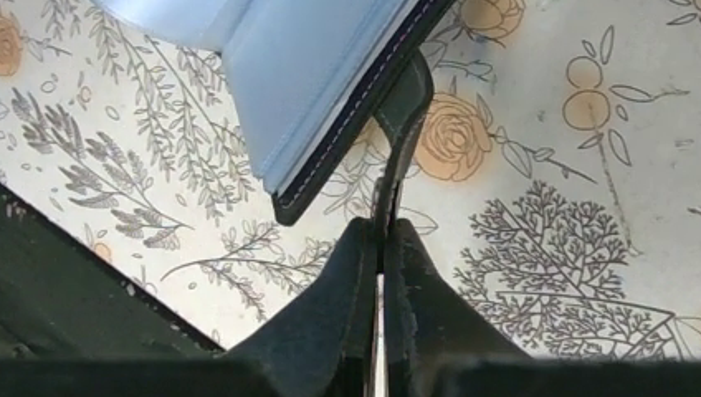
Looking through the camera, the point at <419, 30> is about 166 millimeters away.
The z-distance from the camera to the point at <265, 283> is 263 millimeters.
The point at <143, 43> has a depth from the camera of 272 millimeters.
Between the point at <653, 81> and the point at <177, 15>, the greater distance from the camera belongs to the point at <177, 15>.
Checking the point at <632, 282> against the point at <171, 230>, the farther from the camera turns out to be the point at <171, 230>.
